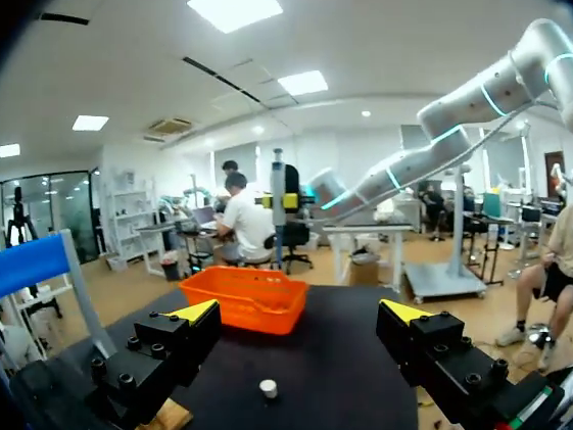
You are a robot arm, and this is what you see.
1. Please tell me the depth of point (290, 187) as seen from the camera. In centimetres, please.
49.2
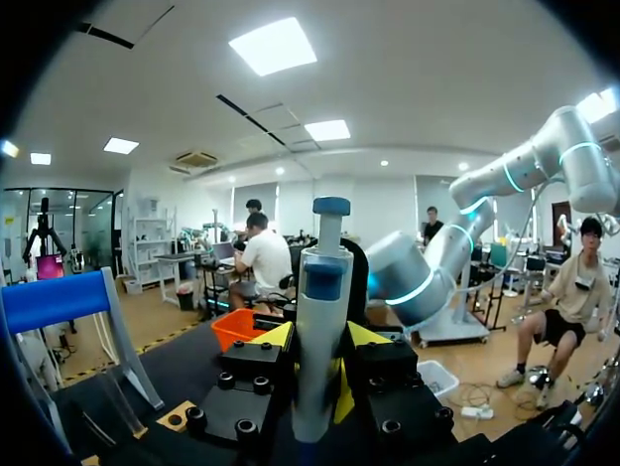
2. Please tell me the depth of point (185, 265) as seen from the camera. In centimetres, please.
436.4
